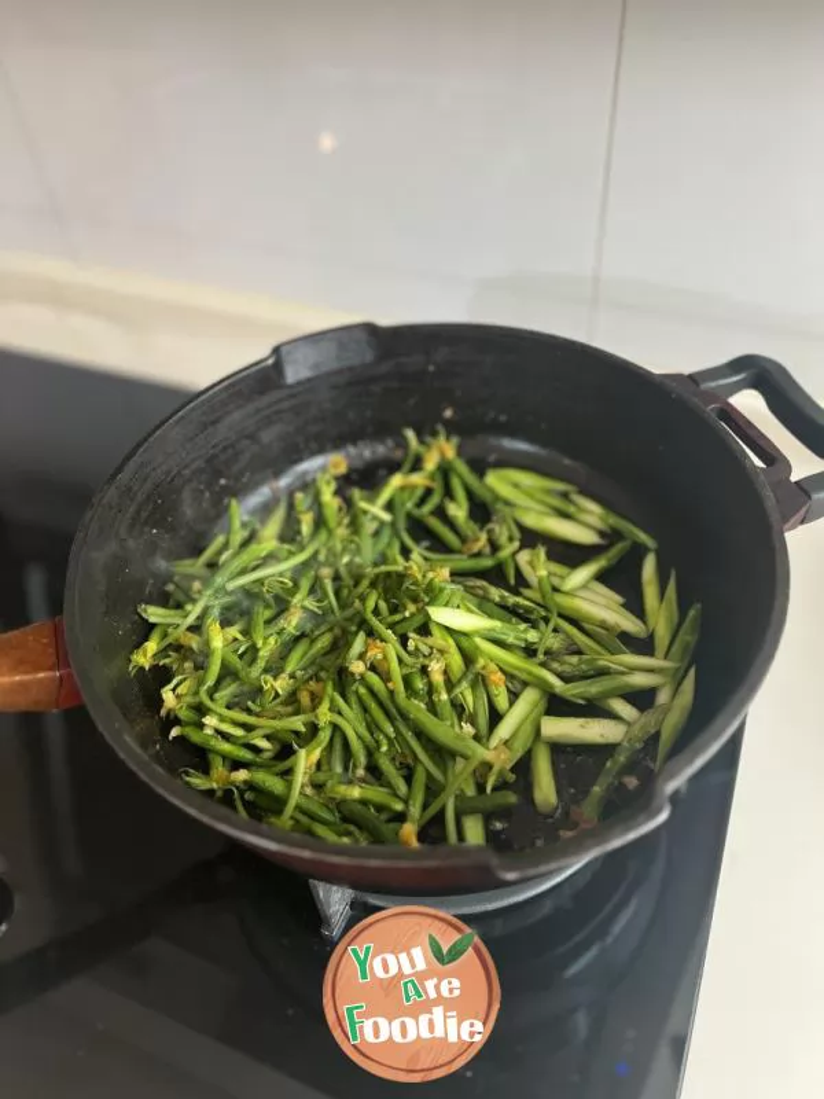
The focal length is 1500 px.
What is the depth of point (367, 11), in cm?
70.8
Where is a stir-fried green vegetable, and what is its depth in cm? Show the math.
Location: (420, 653)
Edge pixels: (132, 669), (696, 632)
Apparent size = √((696 − 132)² + (669 − 632)²) = 565 px
Real size ≈ 26.2 cm
Depth = focal length × real size ÷ apparent size = 1500 × 26.2 ÷ 565 = 69.6 cm
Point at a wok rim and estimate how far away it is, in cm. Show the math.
Location: (431, 856)
Edge pixels: (91, 713), (772, 658)
Apparent size = √((772 − 91)² + (713 − 658)²) = 683 px
Real size ≈ 24.6 cm
Depth = focal length × real size ÷ apparent size = 1500 × 24.6 ÷ 683 = 54.0 cm
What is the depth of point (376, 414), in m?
0.795
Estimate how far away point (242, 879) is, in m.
0.646
